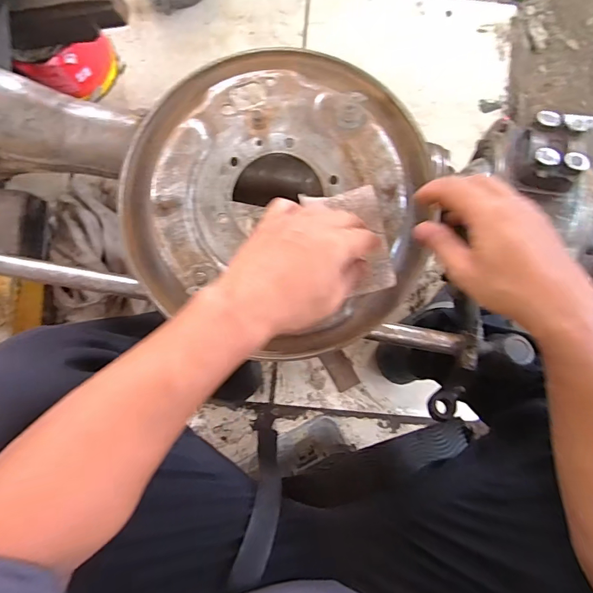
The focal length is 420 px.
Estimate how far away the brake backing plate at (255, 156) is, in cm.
41.3
